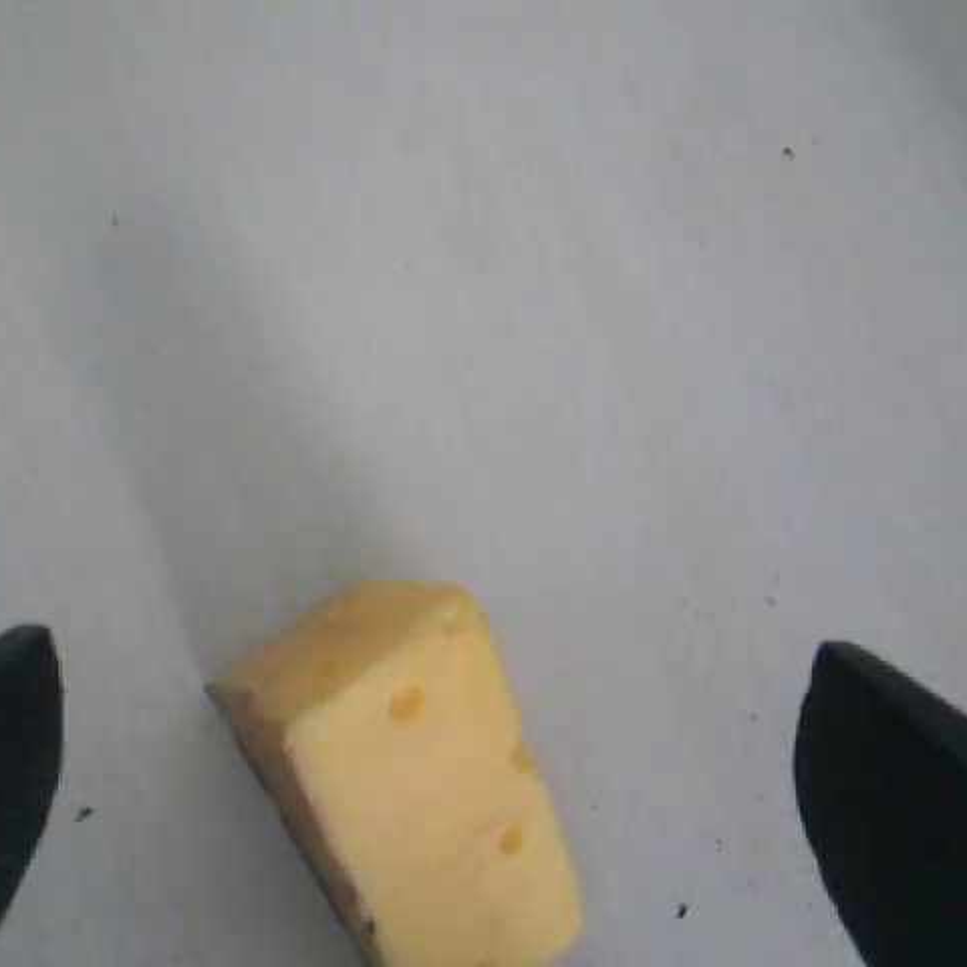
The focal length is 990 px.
Input: I'm teleoperating. How do I nudge the gripper in its own frame to get to the yellow sponge at pixel (x=411, y=800) in inches? Leave out the unit. Count right and up and forward as positive.
Output: (-0.2, -0.7, +0.1)
